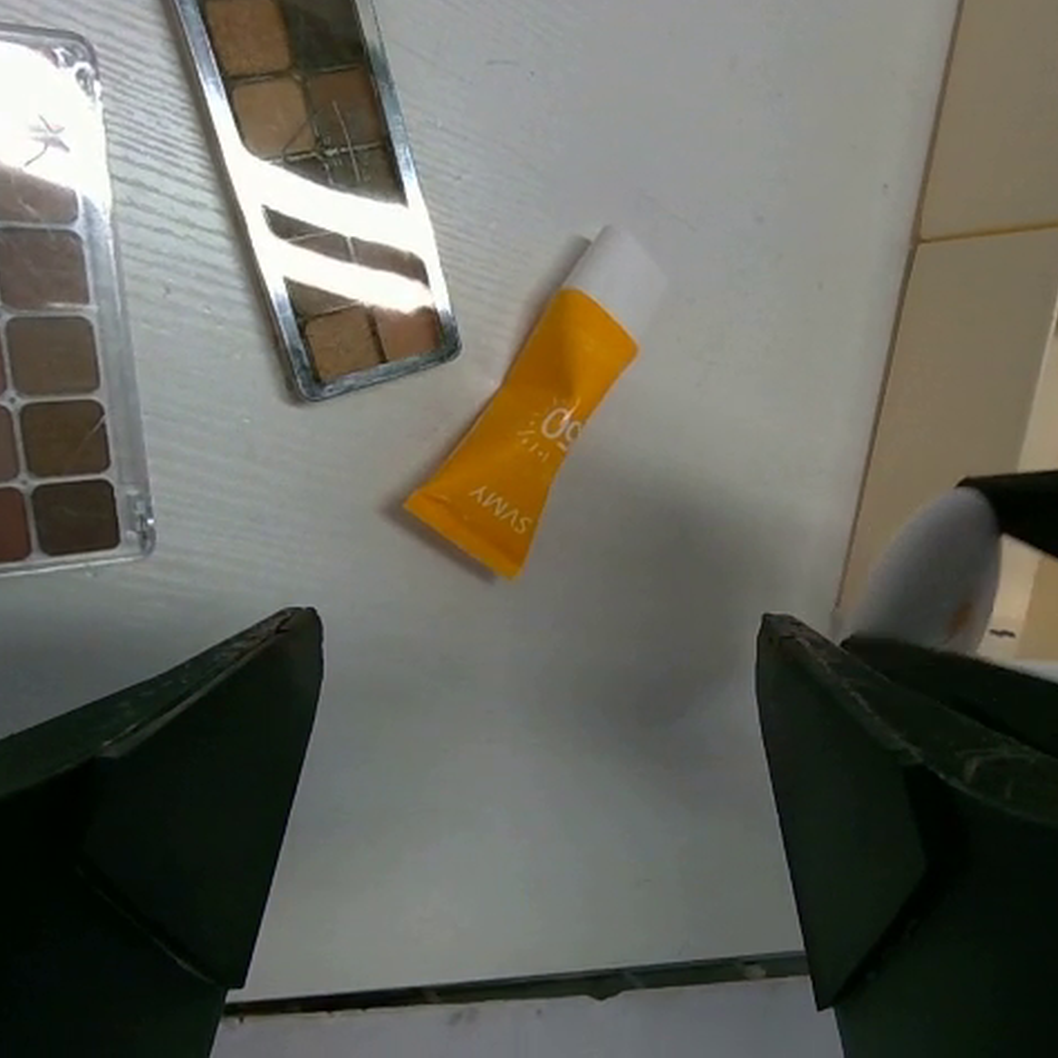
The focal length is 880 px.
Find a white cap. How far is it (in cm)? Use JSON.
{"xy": [619, 275], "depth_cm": 28.2}
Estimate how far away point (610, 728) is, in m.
0.336
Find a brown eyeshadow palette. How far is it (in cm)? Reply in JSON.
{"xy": [293, 74], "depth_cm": 23.5}
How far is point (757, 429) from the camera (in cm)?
34.7
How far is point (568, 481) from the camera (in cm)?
30.7
